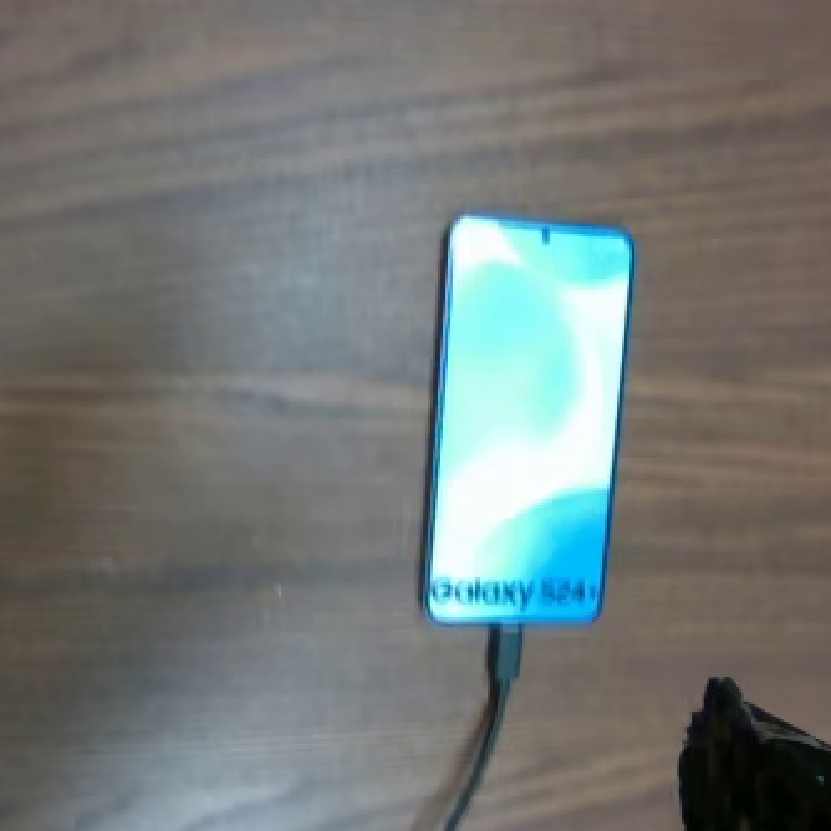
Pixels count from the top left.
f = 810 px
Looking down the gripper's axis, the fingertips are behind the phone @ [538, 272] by 23.7 centimetres.
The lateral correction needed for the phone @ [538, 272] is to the right.
